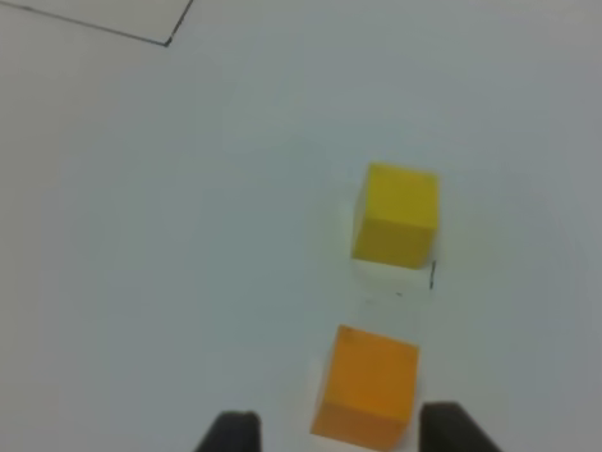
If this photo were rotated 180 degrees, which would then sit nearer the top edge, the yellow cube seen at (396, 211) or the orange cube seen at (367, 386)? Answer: the orange cube
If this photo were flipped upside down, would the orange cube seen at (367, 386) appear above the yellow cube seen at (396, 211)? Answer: yes
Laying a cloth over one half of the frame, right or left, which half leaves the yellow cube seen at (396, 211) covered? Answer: right
